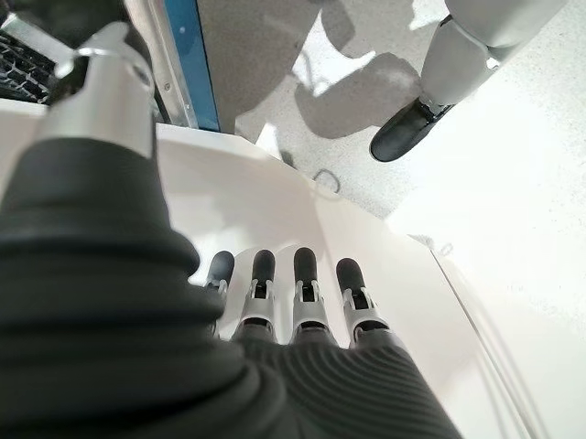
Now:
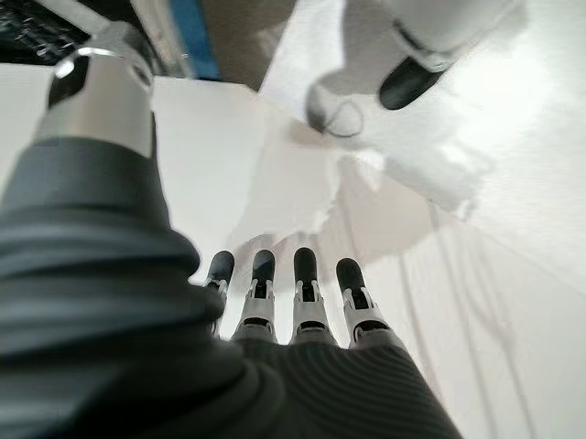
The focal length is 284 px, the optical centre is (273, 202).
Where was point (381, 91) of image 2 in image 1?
[372, 143]
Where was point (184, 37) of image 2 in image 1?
[189, 89]
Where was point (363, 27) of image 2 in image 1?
[355, 89]
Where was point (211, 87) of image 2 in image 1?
[212, 136]
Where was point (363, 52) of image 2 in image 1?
[356, 111]
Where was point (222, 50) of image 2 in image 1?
[222, 106]
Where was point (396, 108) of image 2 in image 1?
[391, 161]
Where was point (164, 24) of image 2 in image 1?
[171, 76]
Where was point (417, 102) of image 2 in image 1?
[411, 156]
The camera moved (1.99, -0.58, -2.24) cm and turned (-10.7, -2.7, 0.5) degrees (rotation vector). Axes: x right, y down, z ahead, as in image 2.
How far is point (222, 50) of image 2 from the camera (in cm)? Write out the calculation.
In image 1: (222, 106)
Lens distortion: small
Corrected for the turn = (222, 106) rotated by (10.7, 2.7, -0.5) degrees = (231, 44)
Disparity in x = 231 - 222 = 9 px, too small to triangulate
Estimated depth: about 61.2 cm
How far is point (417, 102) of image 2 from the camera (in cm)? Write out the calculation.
In image 1: (411, 156)
Lens distortion: small
Corrected for the turn = (411, 156) rotated by (10.7, 2.7, -0.5) degrees = (435, 96)
Disparity in x = 435 - 417 = 18 px
Pixels from centre = 435 - 273 = 162 px
Depth = (focal length * move right - pixels from centre * move ahead) / disparity = (284 * 1.99 - 162 * (-2.24)) / 18 = (565.16 - (-362.88)) / 18 = 928.04 / 18 = 51.6 cm
